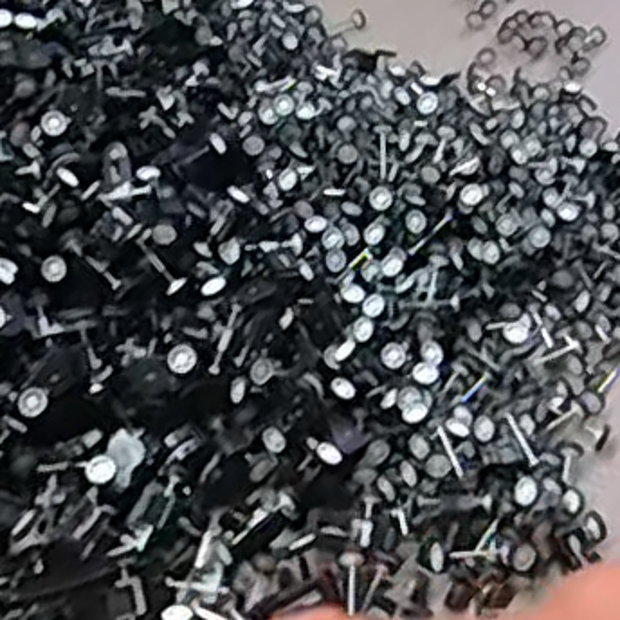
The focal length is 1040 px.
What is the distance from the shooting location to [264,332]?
1.290ft

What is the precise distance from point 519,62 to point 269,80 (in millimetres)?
140

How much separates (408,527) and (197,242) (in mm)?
139

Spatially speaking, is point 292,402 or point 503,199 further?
point 503,199

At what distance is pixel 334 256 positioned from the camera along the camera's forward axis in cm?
43.3

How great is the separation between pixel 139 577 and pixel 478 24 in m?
0.37

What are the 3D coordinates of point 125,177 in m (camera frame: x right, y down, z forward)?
(-0.074, -0.054, 0.422)

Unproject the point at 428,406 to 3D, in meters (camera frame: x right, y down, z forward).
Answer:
(0.044, 0.035, 0.391)

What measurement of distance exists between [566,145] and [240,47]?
0.566 feet

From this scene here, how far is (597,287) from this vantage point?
44.8cm

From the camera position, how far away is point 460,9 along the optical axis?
59.1cm

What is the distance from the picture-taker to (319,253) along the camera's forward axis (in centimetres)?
43.5

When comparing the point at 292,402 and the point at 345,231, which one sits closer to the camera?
the point at 292,402

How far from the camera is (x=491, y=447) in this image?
0.40 meters

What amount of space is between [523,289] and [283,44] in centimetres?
18.4

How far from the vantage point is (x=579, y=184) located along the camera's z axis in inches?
18.88

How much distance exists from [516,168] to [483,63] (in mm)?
125

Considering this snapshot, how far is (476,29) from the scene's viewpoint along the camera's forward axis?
580 millimetres

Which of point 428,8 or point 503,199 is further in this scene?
point 428,8

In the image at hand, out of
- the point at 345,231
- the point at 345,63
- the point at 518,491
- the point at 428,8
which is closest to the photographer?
the point at 518,491

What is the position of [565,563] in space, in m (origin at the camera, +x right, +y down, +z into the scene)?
(0.091, 0.089, 0.383)

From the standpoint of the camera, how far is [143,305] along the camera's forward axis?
0.41 m

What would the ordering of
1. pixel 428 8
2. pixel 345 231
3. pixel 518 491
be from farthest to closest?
1. pixel 428 8
2. pixel 345 231
3. pixel 518 491
